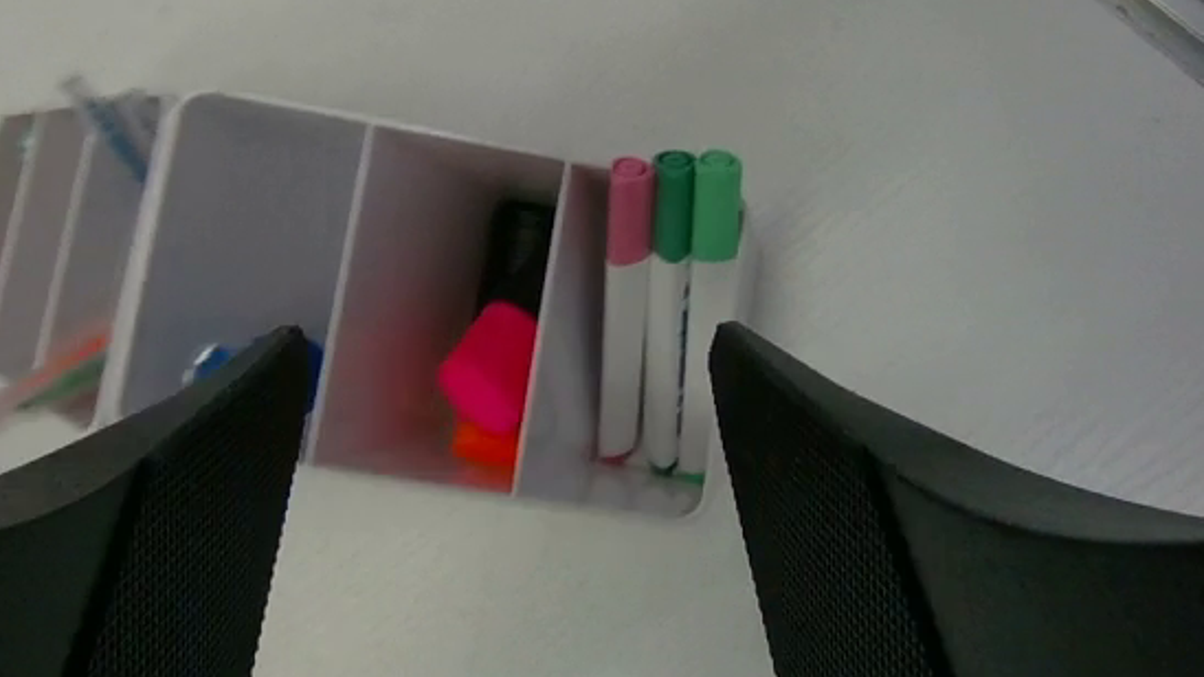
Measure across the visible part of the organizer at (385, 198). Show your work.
Physical span ≈ 9.2 cm
Opposite edges: (316, 462), (381, 123)
Span in pixels = sqrt((381 - 316)^2 + (462 - 123)^2) = 345 px
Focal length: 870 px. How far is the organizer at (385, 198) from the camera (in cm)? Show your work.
Depth = focal length * physical span / span in pixels = 870 * 9.2 / 345 = 23.2 cm
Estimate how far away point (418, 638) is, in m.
0.325
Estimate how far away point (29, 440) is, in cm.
40.2
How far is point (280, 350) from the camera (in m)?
0.136
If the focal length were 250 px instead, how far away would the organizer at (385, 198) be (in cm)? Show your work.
Depth = focal length * physical span / span in pixels = 250 * 9.2 / 345 = 6.7 cm
